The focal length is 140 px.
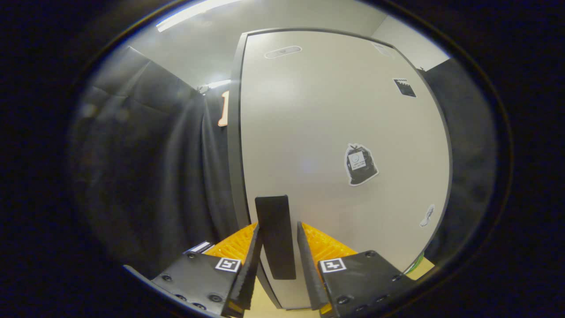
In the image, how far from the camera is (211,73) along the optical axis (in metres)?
1.252

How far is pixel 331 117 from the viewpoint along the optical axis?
0.480 ft

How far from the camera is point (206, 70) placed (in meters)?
1.274

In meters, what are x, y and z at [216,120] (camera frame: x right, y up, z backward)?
(-0.440, 0.316, -0.793)

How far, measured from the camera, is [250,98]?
157 millimetres

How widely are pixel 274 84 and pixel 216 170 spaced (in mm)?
727

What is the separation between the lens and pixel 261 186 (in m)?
0.158

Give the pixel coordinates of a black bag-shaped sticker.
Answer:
[360,164]

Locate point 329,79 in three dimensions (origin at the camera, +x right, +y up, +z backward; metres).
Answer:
(0.053, 0.122, -0.145)

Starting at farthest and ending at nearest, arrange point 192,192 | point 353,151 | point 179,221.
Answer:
point 192,192
point 179,221
point 353,151

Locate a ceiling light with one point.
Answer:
(194, 13)

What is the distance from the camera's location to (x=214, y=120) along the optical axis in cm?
79.7

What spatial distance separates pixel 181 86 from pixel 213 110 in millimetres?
315

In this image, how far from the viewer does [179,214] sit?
1.748 feet

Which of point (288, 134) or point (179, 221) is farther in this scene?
point (179, 221)

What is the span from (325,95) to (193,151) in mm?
835

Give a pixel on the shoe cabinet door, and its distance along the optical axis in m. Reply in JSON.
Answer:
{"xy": [335, 133], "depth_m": 0.146}

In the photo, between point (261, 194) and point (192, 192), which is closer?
point (261, 194)

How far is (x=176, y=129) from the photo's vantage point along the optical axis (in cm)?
60.2

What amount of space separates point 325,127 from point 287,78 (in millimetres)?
88
